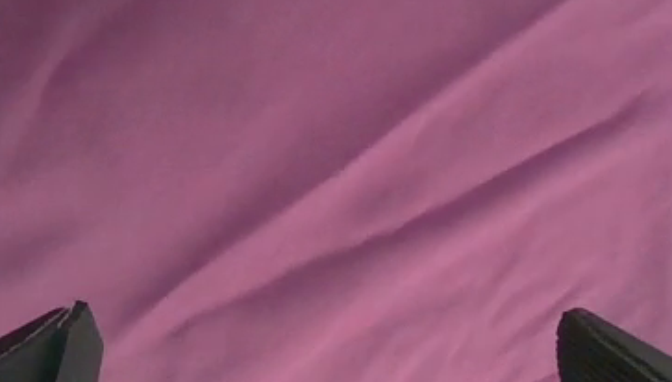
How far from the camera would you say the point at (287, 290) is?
0.247 m.
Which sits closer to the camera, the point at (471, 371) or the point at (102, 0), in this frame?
The point at (102, 0).
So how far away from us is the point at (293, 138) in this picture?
0.220 m.
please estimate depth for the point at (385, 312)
0.285 m.
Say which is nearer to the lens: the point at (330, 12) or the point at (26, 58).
The point at (26, 58).
